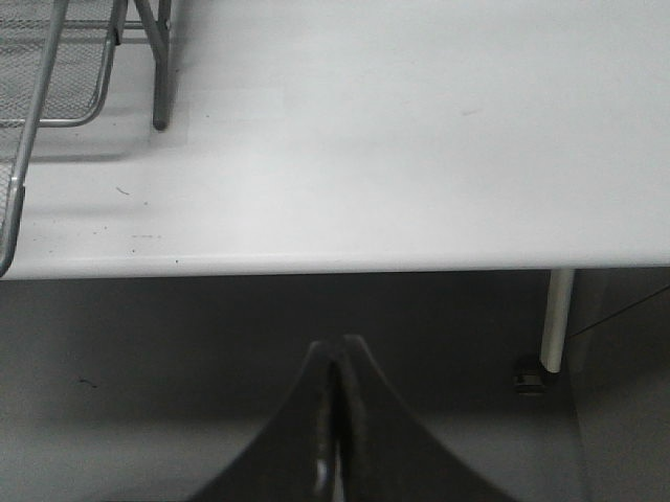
Which sits in front relative to the camera, the spot at pixel column 469, row 159 or the spot at pixel column 99, row 425? Reply in plain English.

Of the two, the spot at pixel column 469, row 159 and the spot at pixel column 99, row 425, the one nearest the camera is the spot at pixel column 469, row 159.

Which one's nearer, the spot at pixel column 598, row 255 or the spot at pixel column 74, row 352? Reply in plain English.

Checking the spot at pixel column 598, row 255 against the spot at pixel column 74, row 352, the one with less depth is the spot at pixel column 598, row 255.

Could you estimate how much farther the spot at pixel column 73, row 470 is from the camera than the spot at pixel column 615, row 473 in centimetres? Reply in plain English.

From the viewpoint, the spot at pixel column 73, row 470 is farther than the spot at pixel column 615, row 473 by approximately 18 cm.

the depth at the spot at pixel column 223, row 293 in centimetres? Reply in plain English.

In camera coordinates, the spot at pixel column 223, row 293 has a depth of 97 cm.

distance the spot at pixel column 73, row 470 and the spot at pixel column 74, row 352
(Unit: centimetres) Reply in plain English.

A straight line from the spot at pixel column 73, row 470 to the spot at pixel column 74, row 352 would be 22 cm long.

